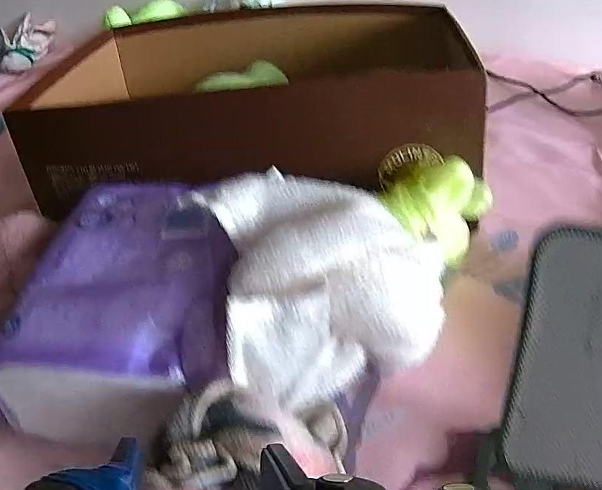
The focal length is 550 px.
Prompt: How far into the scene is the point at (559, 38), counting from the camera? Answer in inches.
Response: 25.1in

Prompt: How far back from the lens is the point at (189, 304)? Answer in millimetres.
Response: 240mm

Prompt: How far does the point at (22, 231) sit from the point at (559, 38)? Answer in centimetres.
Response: 66.6cm

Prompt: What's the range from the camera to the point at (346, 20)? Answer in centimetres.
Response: 47.5cm

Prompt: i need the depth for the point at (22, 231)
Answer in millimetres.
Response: 315mm

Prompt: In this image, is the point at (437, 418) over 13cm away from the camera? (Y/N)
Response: Y

